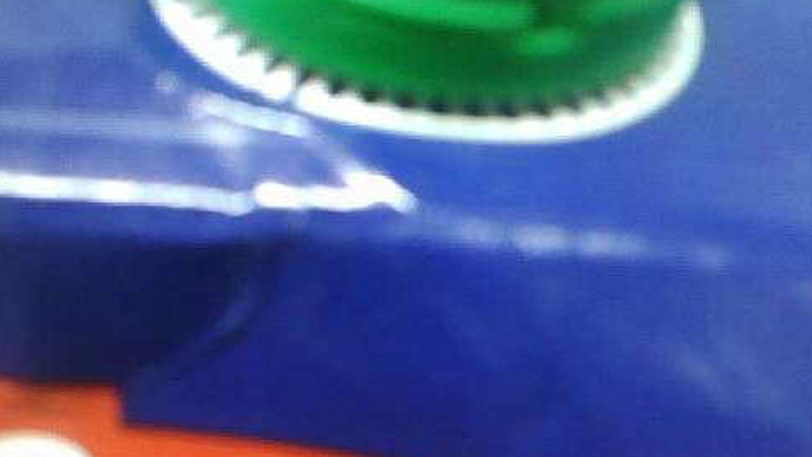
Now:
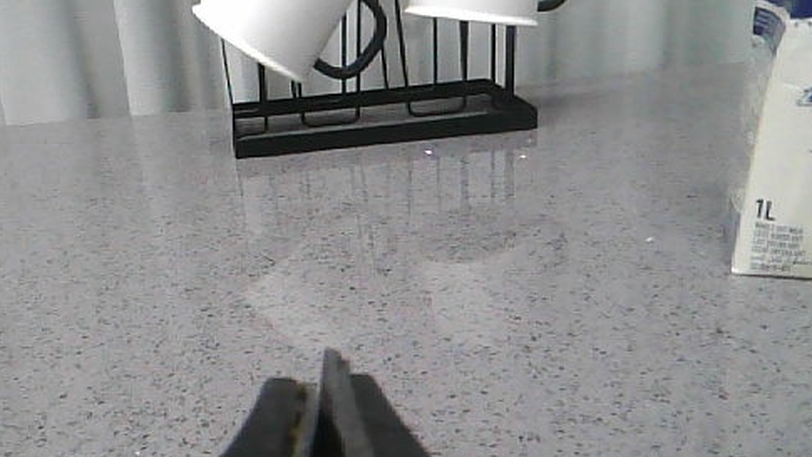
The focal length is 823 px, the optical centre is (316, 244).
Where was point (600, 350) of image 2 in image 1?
out of view
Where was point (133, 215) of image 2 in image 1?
out of view
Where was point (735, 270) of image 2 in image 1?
out of view
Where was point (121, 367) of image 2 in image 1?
out of view
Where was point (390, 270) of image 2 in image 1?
out of view
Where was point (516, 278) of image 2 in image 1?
out of view
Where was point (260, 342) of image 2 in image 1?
out of view
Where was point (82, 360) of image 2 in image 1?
out of view
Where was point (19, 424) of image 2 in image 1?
out of view
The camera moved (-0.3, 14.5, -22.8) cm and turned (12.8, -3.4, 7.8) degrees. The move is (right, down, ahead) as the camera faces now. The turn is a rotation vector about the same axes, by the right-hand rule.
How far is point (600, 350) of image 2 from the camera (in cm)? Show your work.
Match in image 1: out of view, so can't triangulate
Estimated depth ≈ 31.5 cm
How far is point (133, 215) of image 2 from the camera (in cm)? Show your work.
Match in image 1: out of view, so can't triangulate
Estimated depth ≈ 50.6 cm
